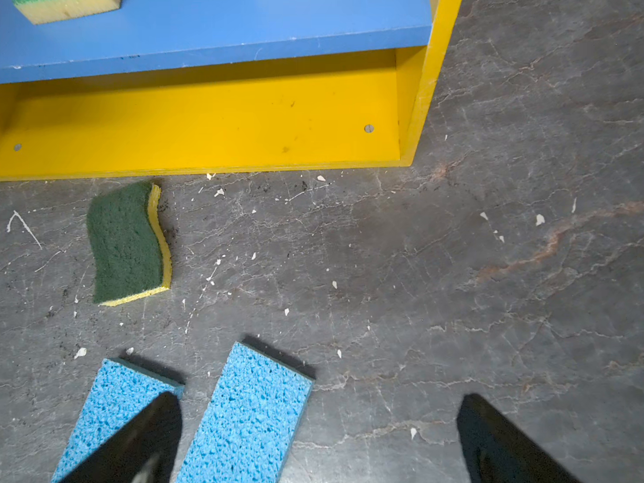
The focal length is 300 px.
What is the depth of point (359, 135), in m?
0.305
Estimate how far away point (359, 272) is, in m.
0.278
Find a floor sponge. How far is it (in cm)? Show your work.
Location: (132, 255)
Opposite edges: (124, 187), (133, 300)
Span in the image = √((133 - 124)² + (300 - 187)²) = 113 px
Physical span ≈ 11.2 cm
Depth = focal length · physical span / span in the image = 300 · 11.2 / 113 = 29.7 cm
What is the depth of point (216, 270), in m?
0.296
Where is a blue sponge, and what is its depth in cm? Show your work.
Location: (232, 465)
Opposite edges: (202, 420), (285, 456)
Span in the image = √((285 - 202)² + (456 - 420)²) = 90 px
Physical span ≈ 7.3 cm
Depth = focal length · physical span / span in the image = 300 · 7.3 / 90 = 24.3 cm
